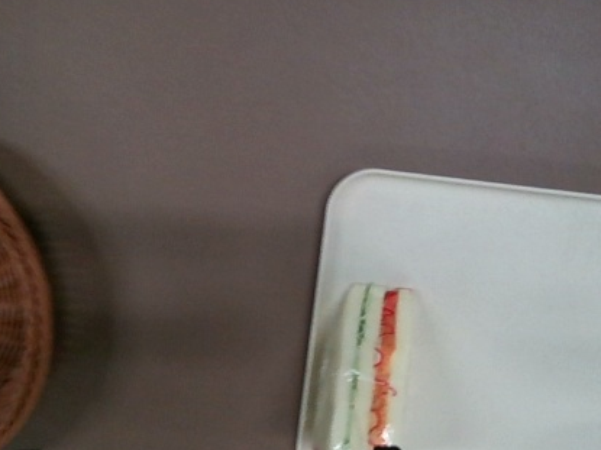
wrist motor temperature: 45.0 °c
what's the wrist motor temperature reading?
45.0 °c
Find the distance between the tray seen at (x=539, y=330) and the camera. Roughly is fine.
The tray seen at (x=539, y=330) has a depth from the camera of 44cm.
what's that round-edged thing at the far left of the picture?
a brown woven basket
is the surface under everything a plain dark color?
yes, it's a plain dark grayish-brown surface.
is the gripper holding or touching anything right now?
it doesn't look like it's holding anything, and only a tiny dark bit that may be the gripper shows at the bottom edge.
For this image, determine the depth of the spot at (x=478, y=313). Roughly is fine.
The depth at the spot at (x=478, y=313) is 44cm.
